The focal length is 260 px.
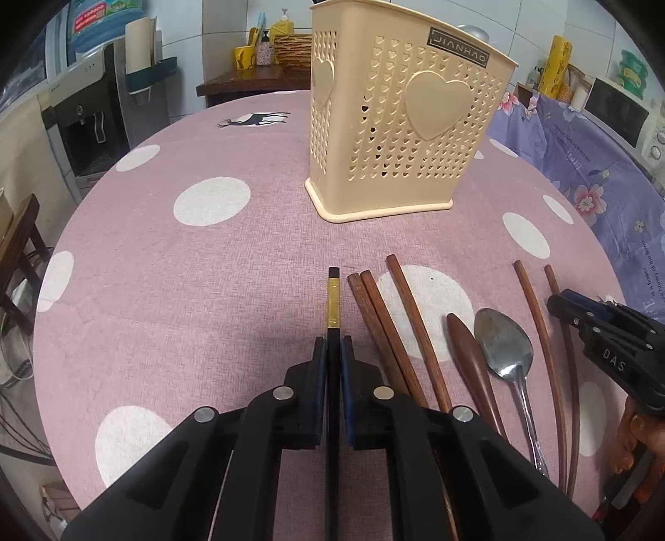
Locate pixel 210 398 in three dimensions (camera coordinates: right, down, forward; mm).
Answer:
(-62, 60, 107)

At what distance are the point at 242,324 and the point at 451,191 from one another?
203mm

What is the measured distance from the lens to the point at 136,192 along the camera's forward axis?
196mm

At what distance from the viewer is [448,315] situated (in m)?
0.14

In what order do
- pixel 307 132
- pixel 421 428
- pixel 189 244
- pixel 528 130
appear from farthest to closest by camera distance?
pixel 528 130 → pixel 307 132 → pixel 189 244 → pixel 421 428

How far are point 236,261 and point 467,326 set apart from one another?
157 millimetres

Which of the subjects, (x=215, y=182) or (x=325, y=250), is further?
(x=215, y=182)

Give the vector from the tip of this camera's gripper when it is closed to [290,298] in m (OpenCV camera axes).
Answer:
(-0.025, -0.024, 0.017)

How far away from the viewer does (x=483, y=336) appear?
139 mm

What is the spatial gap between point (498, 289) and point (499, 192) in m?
0.18

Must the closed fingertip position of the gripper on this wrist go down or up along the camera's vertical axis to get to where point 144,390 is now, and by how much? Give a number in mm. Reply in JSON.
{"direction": "down", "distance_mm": 26}

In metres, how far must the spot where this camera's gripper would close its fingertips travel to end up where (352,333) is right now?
0.01

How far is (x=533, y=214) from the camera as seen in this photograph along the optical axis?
25.2 centimetres

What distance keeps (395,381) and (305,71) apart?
0.82 metres

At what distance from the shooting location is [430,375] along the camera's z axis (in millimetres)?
126

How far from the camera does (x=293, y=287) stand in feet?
0.50

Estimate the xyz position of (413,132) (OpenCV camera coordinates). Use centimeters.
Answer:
(5.2, -9.5, 14.0)

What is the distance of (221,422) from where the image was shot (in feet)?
0.21

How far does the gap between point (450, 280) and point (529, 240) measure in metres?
0.15

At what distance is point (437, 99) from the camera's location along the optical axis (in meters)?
0.12

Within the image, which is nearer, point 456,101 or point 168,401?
point 168,401

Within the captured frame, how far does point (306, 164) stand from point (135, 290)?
0.632ft

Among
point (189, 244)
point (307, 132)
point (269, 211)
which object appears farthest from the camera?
point (307, 132)

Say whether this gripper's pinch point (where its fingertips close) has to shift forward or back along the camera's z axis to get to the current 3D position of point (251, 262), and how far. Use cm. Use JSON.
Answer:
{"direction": "forward", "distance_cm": 2.9}

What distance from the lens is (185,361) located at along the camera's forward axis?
4.59 inches

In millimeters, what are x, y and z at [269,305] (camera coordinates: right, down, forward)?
(-37, 15, 143)

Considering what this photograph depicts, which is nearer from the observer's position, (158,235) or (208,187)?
(158,235)
